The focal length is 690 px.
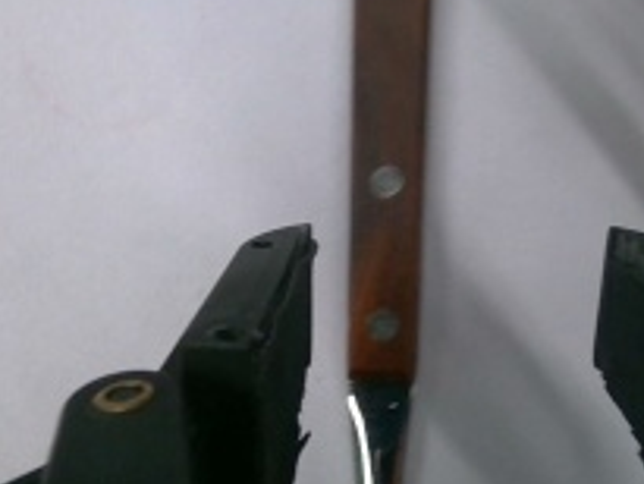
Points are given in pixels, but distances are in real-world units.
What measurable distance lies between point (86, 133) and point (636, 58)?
11.3 centimetres

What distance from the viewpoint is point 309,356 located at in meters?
0.095

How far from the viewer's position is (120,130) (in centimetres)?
14.3

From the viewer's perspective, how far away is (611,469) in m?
0.126

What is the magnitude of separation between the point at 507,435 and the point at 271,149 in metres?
0.073

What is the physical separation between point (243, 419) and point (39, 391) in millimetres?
86

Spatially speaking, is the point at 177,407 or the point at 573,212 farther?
the point at 573,212

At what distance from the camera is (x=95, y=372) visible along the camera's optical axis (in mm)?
140

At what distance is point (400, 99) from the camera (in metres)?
0.128

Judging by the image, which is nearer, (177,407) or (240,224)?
(177,407)

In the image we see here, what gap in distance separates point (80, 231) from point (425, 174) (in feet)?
0.231

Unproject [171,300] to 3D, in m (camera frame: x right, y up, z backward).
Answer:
(-0.030, -0.011, -0.139)

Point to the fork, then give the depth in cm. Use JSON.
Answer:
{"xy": [387, 240], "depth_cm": 12.7}

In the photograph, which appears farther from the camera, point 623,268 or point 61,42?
point 61,42

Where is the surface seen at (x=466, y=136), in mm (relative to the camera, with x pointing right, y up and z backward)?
(29, 21, -134)

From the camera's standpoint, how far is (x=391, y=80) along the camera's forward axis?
0.129m

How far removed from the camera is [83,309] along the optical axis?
142mm

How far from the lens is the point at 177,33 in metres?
0.143
